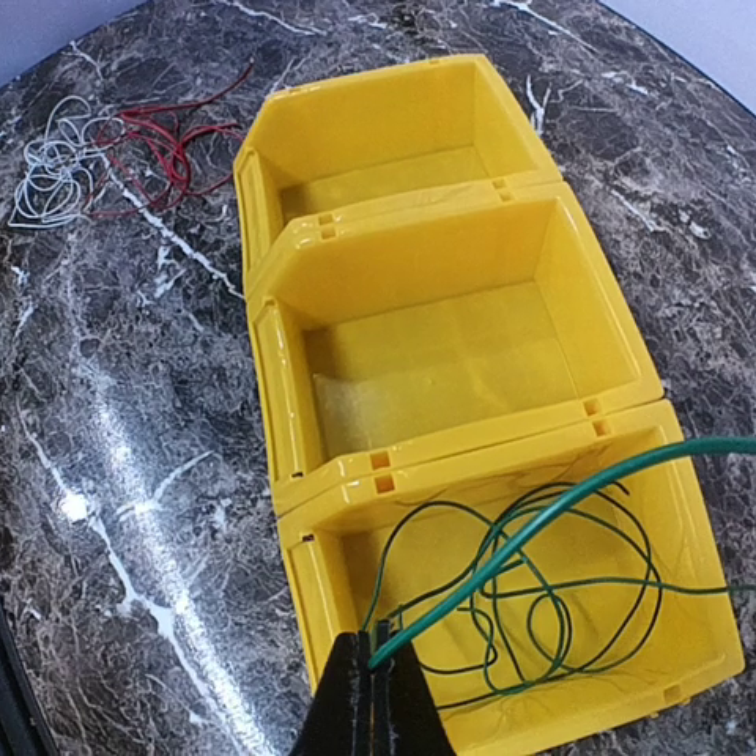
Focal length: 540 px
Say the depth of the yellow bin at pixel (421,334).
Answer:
30.7 cm.
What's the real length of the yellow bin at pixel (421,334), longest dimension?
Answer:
18.1 cm.
